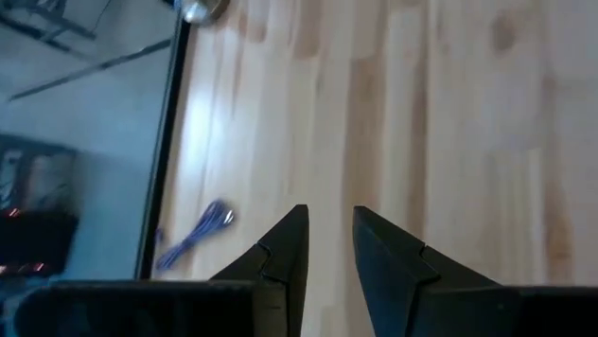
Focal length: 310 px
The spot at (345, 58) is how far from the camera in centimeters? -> 36.8
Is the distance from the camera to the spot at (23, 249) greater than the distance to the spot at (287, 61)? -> Yes.
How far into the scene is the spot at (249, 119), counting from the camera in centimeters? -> 43.4
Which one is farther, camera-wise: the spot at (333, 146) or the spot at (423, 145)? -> spot at (333, 146)
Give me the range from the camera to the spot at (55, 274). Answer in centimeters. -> 253.7
